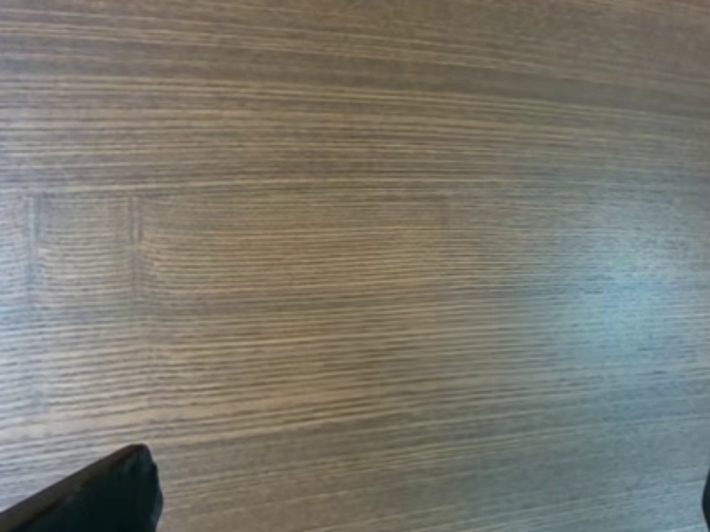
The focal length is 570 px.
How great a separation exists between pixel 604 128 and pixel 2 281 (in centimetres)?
28.4

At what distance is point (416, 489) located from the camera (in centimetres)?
26.2

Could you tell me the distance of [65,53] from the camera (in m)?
0.243

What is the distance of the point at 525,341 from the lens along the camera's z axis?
10.87 inches

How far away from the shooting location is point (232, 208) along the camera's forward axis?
0.252 metres

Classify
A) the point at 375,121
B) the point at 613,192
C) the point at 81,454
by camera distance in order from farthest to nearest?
1. the point at 613,192
2. the point at 375,121
3. the point at 81,454

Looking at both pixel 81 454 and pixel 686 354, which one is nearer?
pixel 81 454

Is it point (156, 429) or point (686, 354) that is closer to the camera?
point (156, 429)

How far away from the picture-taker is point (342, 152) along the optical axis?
0.862ft

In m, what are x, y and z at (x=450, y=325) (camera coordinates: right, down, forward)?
(0.046, 0.029, 0.269)

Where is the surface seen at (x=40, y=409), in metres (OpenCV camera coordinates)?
(-0.120, 0.055, 0.236)

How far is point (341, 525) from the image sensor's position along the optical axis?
0.255m

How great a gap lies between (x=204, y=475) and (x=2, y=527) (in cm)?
18.5

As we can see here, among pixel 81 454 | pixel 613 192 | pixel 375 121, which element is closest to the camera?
pixel 81 454

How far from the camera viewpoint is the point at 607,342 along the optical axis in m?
0.285

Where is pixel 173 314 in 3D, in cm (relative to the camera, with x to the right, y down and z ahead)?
(-7.4, 2.0, 24.6)

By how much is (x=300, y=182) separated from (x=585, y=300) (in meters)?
0.156

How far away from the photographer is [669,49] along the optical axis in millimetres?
301

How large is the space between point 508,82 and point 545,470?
0.198m

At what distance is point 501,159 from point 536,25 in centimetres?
7.5

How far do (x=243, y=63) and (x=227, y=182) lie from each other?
0.053m

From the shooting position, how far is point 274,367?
9.95 inches

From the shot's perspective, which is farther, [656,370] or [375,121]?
[656,370]
